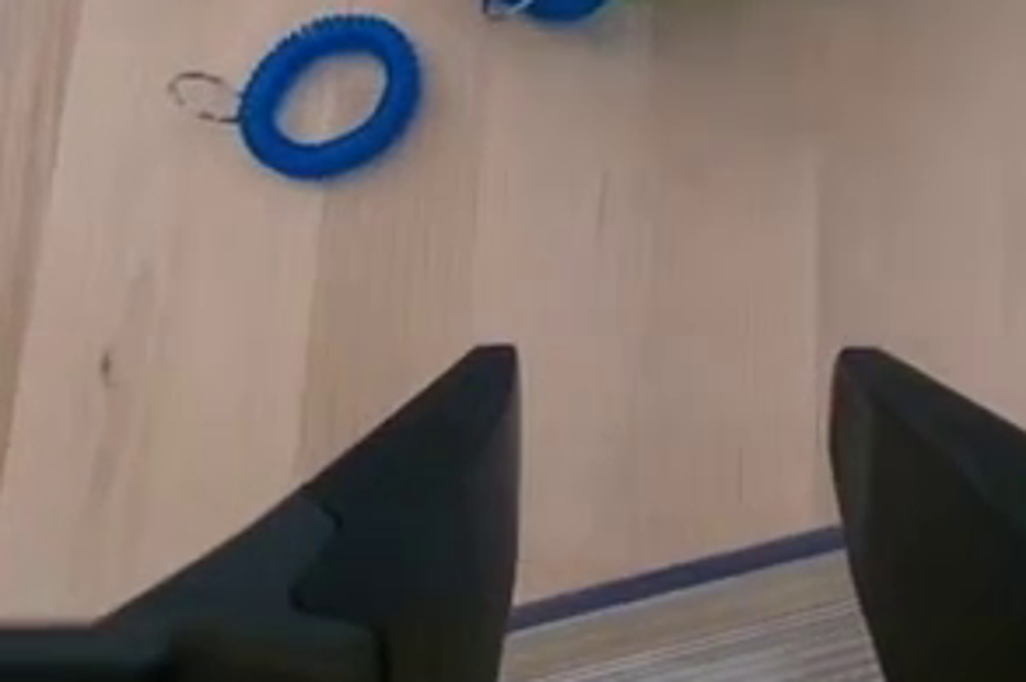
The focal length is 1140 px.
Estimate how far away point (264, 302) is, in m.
0.327
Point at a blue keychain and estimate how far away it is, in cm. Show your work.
Pixel: (344, 33)
Edges: (261, 159), (403, 35)
Apparent span = √((403 - 261)² + (159 - 35)²) = 189 px
Physical span ≈ 5.5 cm
Distance = focal length · physical span / apparent span = 1140 · 5.5 / 189 = 33.2 cm
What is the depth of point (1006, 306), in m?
0.282
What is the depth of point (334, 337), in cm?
32.0
